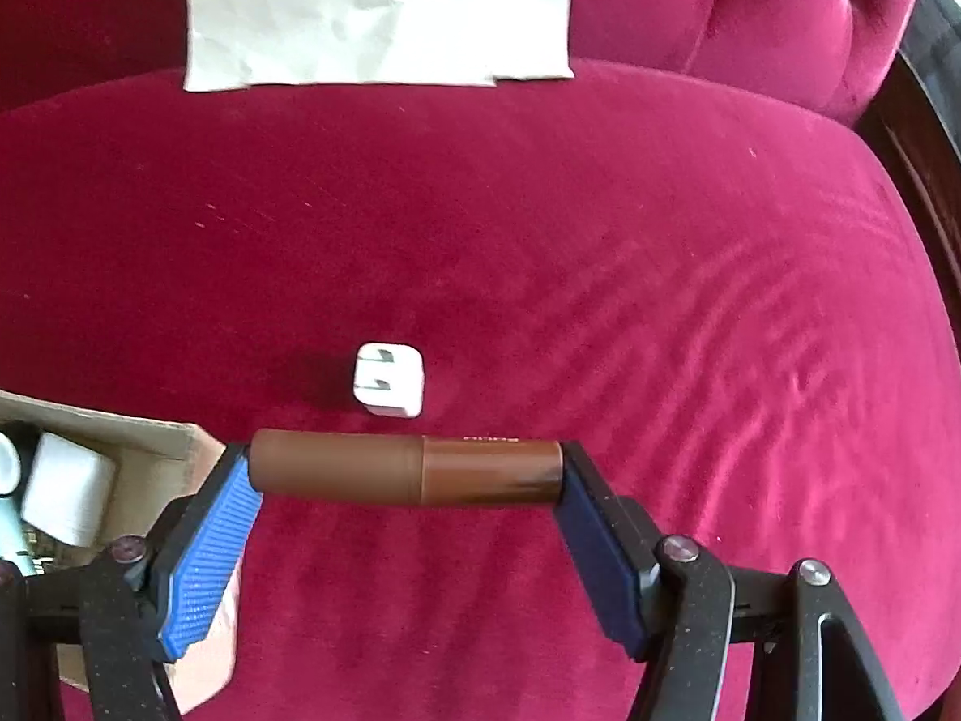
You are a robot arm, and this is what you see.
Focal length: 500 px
the white plug adapter width: 31 millimeters
camera depth of the red sofa seat: 268 millimeters
nearer of the brown tube and the white plug adapter: the brown tube
3D dist the white plug adapter near (387, 380) to the red sofa seat near (578, 258): 132 millimeters
